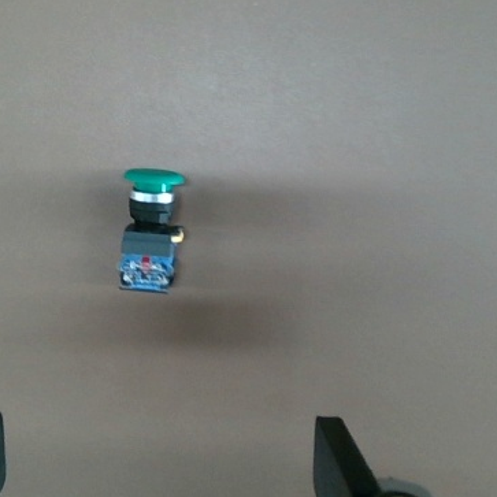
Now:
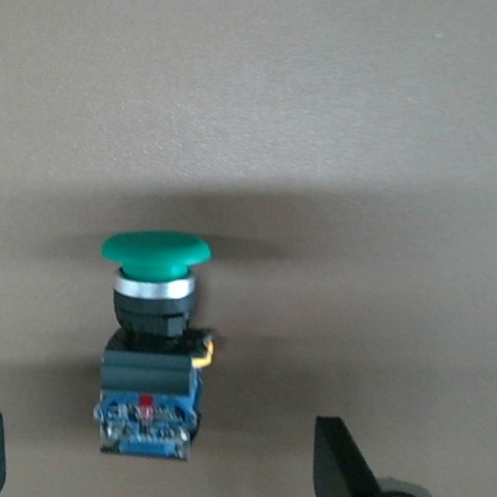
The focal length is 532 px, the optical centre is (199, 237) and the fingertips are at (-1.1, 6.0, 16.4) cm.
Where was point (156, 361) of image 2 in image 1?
[152, 237]
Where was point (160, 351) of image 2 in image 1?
[155, 232]
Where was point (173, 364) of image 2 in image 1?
[161, 239]
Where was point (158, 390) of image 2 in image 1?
[152, 254]
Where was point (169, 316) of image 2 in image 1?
[160, 212]
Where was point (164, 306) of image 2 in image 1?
[157, 206]
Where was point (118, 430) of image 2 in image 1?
[130, 276]
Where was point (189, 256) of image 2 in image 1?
[172, 180]
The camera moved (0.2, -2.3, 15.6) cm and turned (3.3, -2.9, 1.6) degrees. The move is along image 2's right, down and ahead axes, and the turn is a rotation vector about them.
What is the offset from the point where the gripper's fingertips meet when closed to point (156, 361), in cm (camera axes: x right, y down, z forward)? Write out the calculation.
In image 1: (152, 237)
Lens distortion: small
Without the rotation = (152, 237) rotated by (-3.3, 2.9, -1.6) degrees = (179, 269)
Shift in y = 269 - 361 = -92 px
Pixels from centre = 269 - 237 = 32 px
Depth = (focal length · move down - pixels from centre · move ahead) / shift = (532 · (-2.3) - 32 · 15.6) / (-92) = (-1223.6 - 499.2) / (-92) = -1722.8 / (-92) = 18.7 cm
Right of the camera = (x - centre x) · depth / focal length = (156 - 199) · 18.7 / 532 = -1.5 cm
Down from the camera = (y - centre y) · depth / focal length = (361 - 237) · 18.7 / 532 = 4.4 cm
From the fingertips = (right, down, depth) - fingertips = (-1.5, 4.4, 18.7) - (-1.1, 6.0, 16.4) = (-0.4, -1.6, 2.3) cm
Between the fingers? no
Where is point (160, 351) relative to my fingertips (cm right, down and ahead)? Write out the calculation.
In image 1: (155, 232)
Lens distortion: small
Without the rotation = (155, 232) rotated by (-3.3, 2.9, -1.6) degrees = (182, 263)
Shift in y = 263 - 351 = -88 px
Pixels from centre = 263 - 237 = 26 px
Depth = (focal length · move down - pixels from centre · move ahead) / shift = (532 · (-2.3) - 26 · 15.6) / (-88) = (-1223.6 - 405.6) / (-88) = -1629.2 / (-88) = 18.5 cm
Right of the camera = (x - centre x) · depth / focal length = (160 - 199) · 18.5 / 532 = -1.4 cm
Down from the camera = (y - centre y) · depth / focal length = (351 - 237) · 18.5 / 532 = 4.0 cm
From the fingertips = (right, down, depth) - fingertips = (-1.4, 4.0, 18.5) - (-1.1, 6.0, 16.4) = (-0.3, -2.0, 2.1) cm
Between the fingers? no
